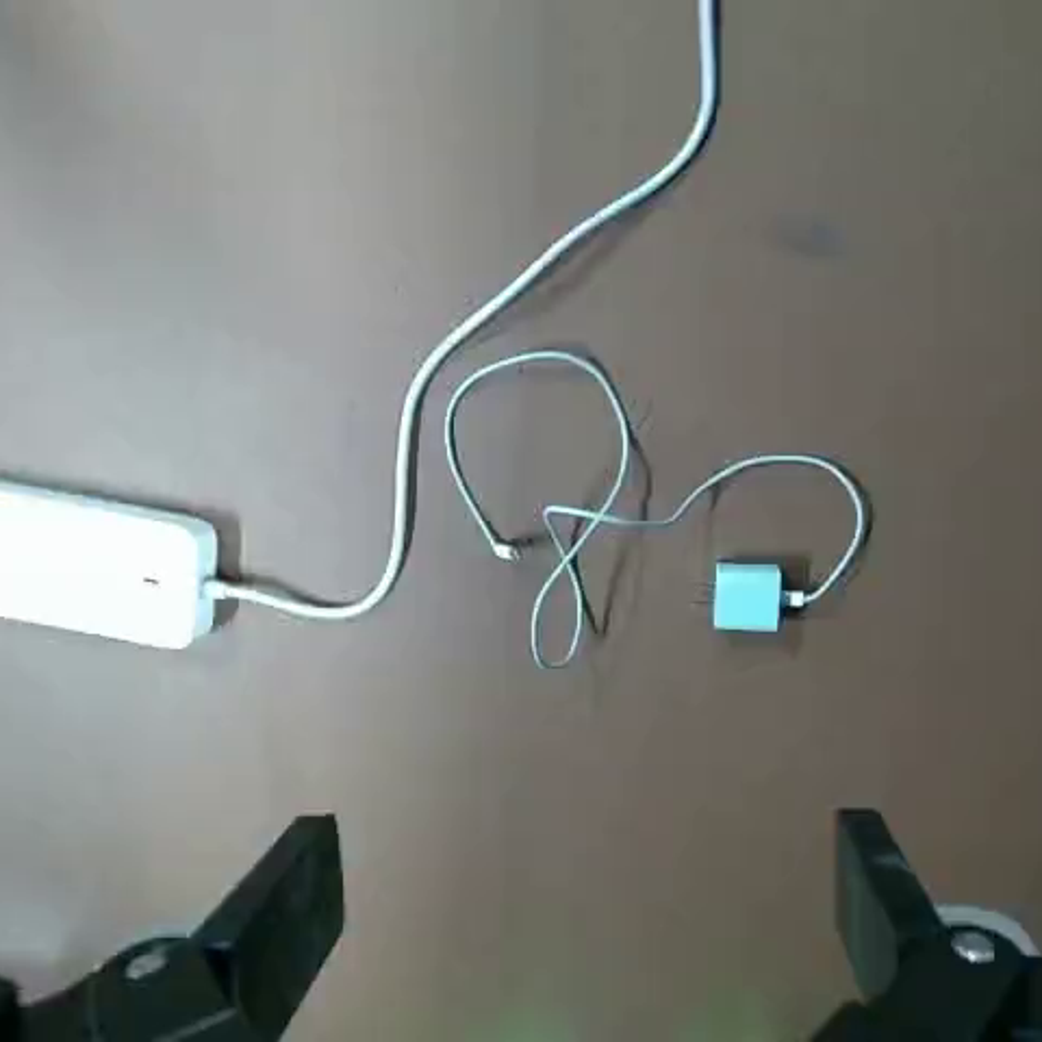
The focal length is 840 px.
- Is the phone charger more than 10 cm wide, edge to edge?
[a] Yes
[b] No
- [b] No
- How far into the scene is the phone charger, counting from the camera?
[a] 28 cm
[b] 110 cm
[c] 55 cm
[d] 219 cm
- [c] 55 cm
